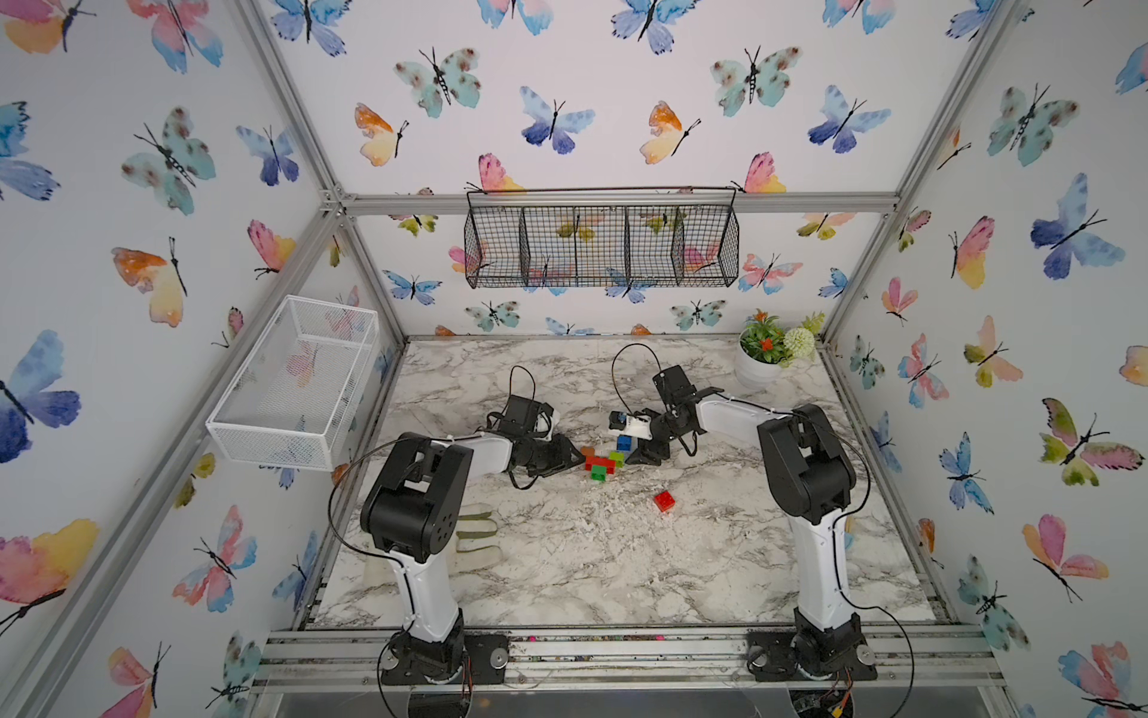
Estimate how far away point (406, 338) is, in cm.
125.8
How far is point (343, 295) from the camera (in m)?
1.019
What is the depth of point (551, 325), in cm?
124.9
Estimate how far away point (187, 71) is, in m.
0.639
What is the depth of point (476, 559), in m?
0.853
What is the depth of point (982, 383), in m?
0.775
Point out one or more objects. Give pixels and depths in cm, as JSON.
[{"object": "green strap loop", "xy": [472, 534], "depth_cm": 89.0}, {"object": "aluminium base rail", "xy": [292, 662], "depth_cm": 76.1}, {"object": "white mesh basket", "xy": [302, 383], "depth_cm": 88.0}, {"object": "black wire basket", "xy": [533, 237], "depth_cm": 100.2}, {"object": "potted artificial plant", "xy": [766, 346], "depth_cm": 100.3}]
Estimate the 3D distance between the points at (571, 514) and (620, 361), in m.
0.438
